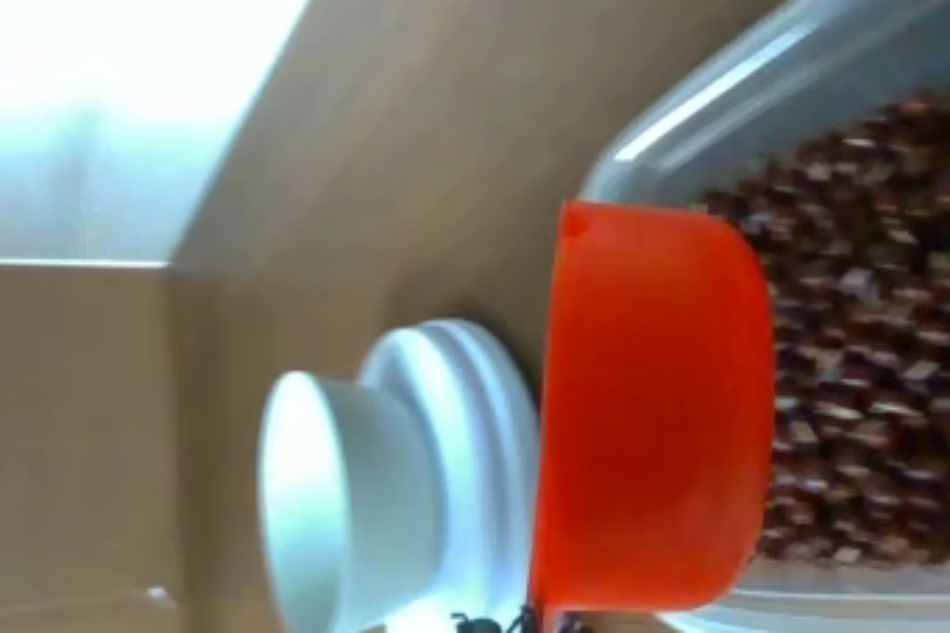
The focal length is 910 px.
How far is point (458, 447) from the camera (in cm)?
36.5
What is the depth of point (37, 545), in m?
1.040
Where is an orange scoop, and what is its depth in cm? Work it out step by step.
Location: (658, 341)
Edge pixels: (545, 405), (770, 420)
Size in the image = √((770 − 545)² + (420 − 405)²) = 225 px
Actual size ≈ 2.6 cm
Depth = focal length × actual size / size in the image = 910 × 2.6 / 225 = 10.5 cm
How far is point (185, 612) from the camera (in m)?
1.100
